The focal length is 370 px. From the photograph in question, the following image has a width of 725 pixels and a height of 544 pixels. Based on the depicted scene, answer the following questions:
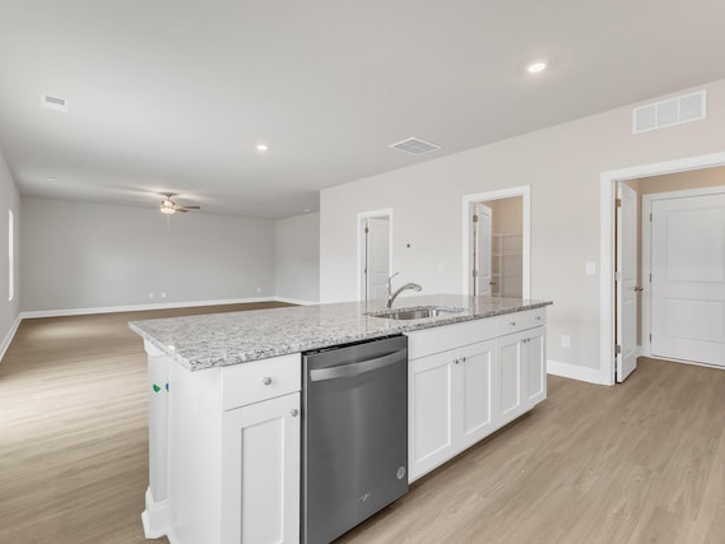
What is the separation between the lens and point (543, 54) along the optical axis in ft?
8.55

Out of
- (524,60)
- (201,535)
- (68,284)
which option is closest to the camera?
(201,535)

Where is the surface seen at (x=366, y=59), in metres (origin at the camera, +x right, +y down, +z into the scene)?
(0.03, -1.52, 2.65)

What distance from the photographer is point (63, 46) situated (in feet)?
7.93

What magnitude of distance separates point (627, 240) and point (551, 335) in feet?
4.12

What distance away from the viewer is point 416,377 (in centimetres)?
189

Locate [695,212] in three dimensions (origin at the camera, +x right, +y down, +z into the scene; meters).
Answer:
(3.80, -0.68, 4.32)

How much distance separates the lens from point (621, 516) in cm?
179

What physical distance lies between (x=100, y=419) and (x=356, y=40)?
3348mm

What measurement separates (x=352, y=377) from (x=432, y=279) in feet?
12.6

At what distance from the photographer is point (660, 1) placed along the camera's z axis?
83.5 inches

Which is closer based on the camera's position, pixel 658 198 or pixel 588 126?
pixel 588 126

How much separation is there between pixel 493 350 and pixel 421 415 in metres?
0.76

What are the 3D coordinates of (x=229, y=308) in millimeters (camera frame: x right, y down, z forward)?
(-3339, 932, 9220)

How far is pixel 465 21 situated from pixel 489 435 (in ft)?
8.73

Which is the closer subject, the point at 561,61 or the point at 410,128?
the point at 561,61

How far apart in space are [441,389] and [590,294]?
8.51ft

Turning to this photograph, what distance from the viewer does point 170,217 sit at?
9597 millimetres

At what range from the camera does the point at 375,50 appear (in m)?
2.54

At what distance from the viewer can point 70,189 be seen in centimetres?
696

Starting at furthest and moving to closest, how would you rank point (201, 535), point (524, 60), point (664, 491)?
point (524, 60) > point (664, 491) > point (201, 535)

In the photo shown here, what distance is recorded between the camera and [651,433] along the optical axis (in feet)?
8.68
